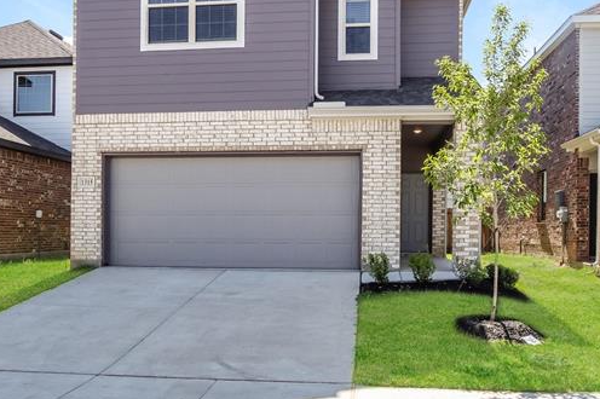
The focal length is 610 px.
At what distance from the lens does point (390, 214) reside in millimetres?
12347

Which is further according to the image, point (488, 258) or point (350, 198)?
point (488, 258)

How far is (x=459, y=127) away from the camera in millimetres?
12482

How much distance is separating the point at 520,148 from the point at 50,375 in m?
6.40

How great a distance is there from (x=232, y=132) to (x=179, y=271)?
309 centimetres

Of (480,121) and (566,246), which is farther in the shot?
(566,246)

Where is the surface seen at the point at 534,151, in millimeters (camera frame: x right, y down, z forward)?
(3251, -658, 8506)

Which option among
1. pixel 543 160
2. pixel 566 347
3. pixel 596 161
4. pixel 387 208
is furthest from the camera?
pixel 543 160

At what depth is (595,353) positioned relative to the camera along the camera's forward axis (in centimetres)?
734

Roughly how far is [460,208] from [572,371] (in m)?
2.81

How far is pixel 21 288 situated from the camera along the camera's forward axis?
1099 cm

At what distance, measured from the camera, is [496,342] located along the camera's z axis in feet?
25.0

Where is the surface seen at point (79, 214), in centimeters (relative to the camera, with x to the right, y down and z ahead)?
(-477, 33, 1306)

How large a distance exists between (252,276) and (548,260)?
10703 mm

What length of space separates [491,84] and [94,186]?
28.2 feet

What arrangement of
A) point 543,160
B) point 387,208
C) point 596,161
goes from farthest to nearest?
point 543,160 → point 596,161 → point 387,208

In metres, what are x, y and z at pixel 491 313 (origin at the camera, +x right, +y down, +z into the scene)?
(2.72, 1.63, 8.63)

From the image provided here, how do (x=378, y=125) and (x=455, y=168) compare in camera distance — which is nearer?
(x=455, y=168)

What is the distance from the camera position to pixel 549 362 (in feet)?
22.6

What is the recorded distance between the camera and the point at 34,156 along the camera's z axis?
1743 cm

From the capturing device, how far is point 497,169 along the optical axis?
820 centimetres

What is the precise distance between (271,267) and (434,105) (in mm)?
4663

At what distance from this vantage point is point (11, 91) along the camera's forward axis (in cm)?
2011
